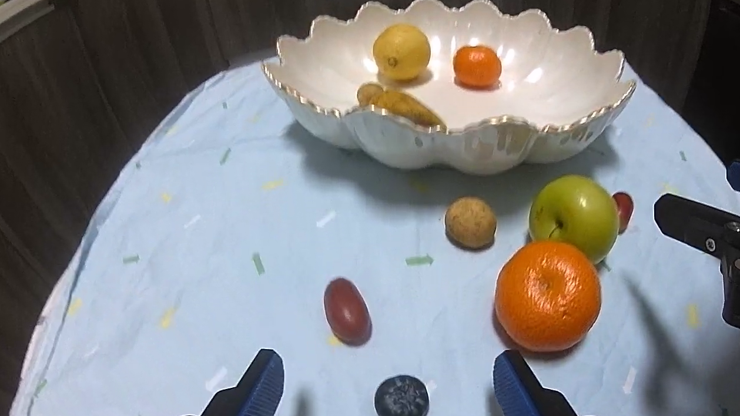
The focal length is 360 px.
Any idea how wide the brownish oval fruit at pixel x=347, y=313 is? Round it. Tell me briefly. Close to 2 cm.
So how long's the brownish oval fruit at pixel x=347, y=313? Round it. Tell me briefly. It's 3 cm long.
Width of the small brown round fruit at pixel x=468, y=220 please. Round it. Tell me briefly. Somewhere near 3 cm.
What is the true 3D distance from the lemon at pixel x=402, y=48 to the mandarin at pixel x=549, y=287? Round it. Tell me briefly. Best guess: 24 cm.
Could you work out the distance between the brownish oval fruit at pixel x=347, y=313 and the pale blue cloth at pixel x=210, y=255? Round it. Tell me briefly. About 10 cm apart.
